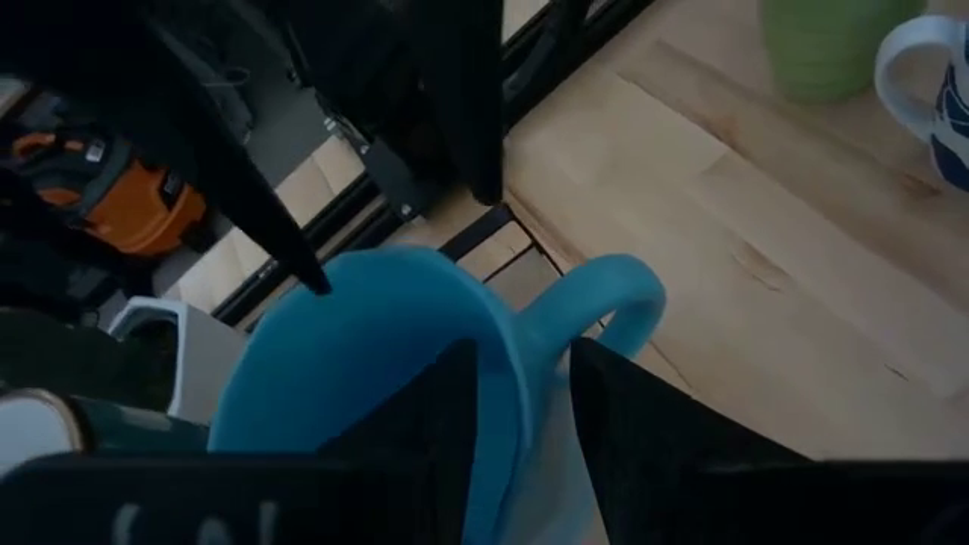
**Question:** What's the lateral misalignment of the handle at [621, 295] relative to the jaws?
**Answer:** From here, 2.1 centimeters to the right.

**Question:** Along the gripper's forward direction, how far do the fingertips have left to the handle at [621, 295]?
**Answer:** I'd say 1.0 centimeters.

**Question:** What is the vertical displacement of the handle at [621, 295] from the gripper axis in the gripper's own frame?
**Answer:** Around 1.2 centimeters up, I think.

